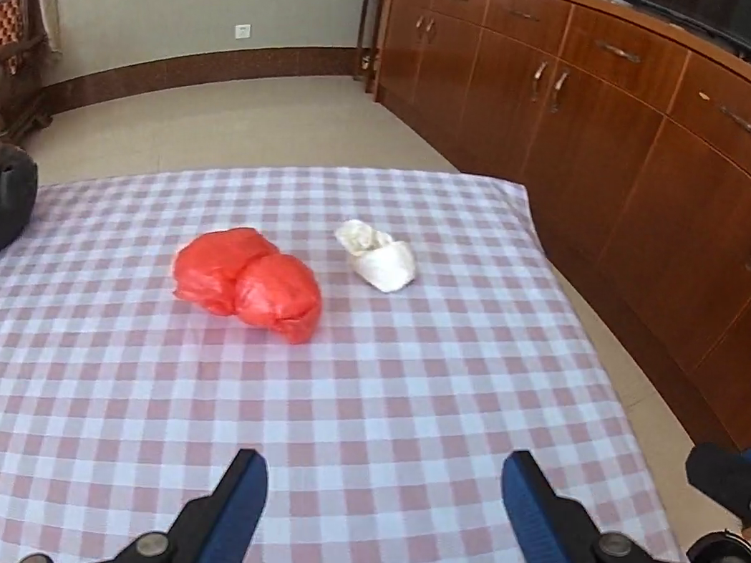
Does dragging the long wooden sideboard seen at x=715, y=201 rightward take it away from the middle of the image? yes
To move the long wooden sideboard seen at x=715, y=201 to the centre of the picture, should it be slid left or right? left
